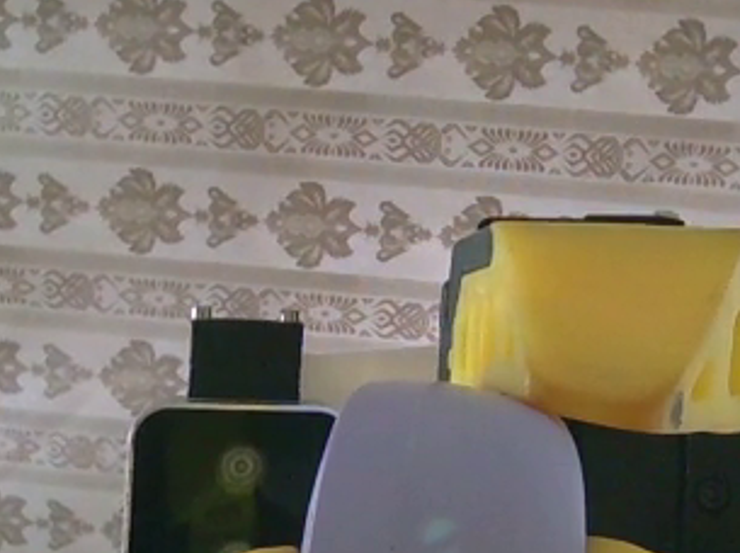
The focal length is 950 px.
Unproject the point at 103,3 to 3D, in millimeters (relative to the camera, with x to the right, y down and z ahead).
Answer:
(-200, -206, 716)

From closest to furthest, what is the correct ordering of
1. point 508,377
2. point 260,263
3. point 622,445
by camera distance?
point 508,377 → point 622,445 → point 260,263

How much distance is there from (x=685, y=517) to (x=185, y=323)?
645 millimetres

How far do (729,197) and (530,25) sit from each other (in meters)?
0.196

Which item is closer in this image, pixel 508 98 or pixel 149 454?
pixel 149 454

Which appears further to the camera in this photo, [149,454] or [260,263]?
[260,263]

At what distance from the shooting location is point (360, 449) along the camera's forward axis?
0.089 meters

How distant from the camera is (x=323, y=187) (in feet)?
2.401

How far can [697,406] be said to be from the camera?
0.356ft

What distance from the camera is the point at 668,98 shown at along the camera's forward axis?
2.233ft

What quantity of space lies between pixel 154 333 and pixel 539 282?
0.698m

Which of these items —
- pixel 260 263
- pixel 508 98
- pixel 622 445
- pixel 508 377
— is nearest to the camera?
pixel 508 377

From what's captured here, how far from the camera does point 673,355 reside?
4.17 inches

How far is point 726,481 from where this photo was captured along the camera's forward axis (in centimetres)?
16.2

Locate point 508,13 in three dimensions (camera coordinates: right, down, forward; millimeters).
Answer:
(101, -192, 680)

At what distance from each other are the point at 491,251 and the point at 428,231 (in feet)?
1.973

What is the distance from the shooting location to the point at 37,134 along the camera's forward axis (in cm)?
74.9

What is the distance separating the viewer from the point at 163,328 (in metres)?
0.780

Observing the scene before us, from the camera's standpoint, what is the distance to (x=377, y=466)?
8.8 centimetres

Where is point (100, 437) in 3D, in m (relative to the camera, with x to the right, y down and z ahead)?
(-0.225, 0.135, 0.813)

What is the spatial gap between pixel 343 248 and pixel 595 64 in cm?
23.7
